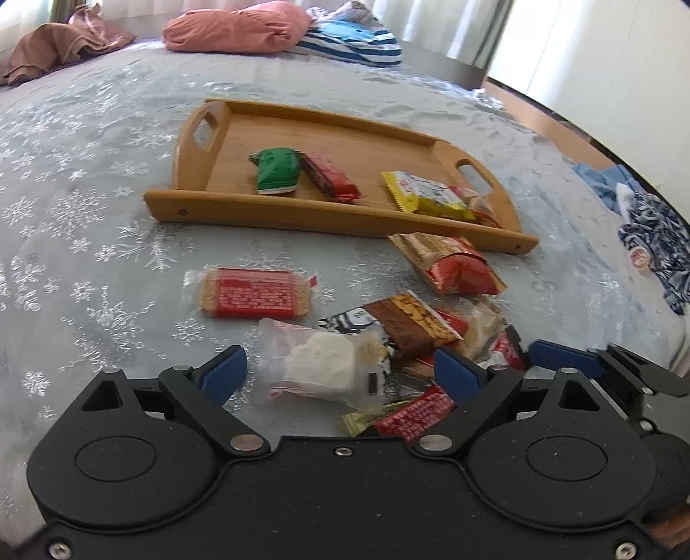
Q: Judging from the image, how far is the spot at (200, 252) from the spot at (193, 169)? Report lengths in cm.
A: Approx. 8.2 cm.
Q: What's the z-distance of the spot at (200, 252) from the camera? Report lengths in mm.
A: Approx. 202 mm.
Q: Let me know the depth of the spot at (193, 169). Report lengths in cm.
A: Approx. 23.5 cm.
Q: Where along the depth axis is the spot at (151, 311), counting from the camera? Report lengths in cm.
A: Approx. 15.7 cm.
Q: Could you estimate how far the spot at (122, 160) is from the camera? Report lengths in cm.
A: Approx. 24.8 cm.
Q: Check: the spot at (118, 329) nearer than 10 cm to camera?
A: No.
